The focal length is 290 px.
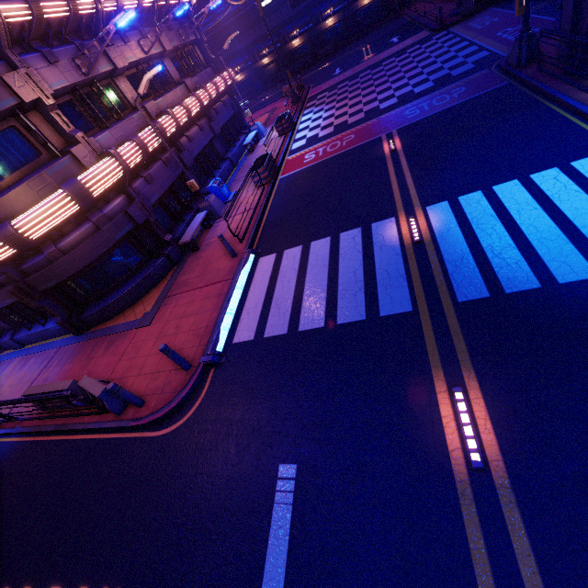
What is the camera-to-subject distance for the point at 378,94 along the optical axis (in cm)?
1812

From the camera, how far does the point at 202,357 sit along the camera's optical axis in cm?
814

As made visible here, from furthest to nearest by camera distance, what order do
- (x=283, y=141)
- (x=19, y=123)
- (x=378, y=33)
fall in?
(x=378, y=33)
(x=283, y=141)
(x=19, y=123)

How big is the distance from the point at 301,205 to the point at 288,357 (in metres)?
7.48

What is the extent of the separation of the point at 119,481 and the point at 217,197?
1255 centimetres

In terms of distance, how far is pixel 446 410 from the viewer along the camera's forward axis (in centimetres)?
486

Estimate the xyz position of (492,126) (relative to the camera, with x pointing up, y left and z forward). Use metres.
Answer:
(5.73, -6.79, 10.04)

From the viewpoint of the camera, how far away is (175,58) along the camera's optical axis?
18188 mm

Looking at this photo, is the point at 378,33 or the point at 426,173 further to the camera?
the point at 378,33

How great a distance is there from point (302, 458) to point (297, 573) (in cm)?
151

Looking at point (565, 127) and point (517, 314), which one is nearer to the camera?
point (517, 314)

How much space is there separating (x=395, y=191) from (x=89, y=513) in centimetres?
1206

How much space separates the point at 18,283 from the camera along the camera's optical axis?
36.1 ft

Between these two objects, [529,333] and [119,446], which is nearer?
[529,333]

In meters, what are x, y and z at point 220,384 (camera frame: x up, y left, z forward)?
(-2.30, 1.88, 7.48)

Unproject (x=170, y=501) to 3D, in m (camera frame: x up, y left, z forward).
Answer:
(-4.17, 2.49, 5.91)

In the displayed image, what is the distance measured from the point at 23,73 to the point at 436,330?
45.6 feet

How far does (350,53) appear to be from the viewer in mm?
32812

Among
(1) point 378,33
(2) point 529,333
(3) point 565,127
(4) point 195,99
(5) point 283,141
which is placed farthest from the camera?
(1) point 378,33

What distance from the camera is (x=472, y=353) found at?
5281 mm

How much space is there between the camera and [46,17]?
32.4 ft

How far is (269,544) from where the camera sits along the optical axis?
184 inches

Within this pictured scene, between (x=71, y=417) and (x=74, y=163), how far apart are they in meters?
8.44
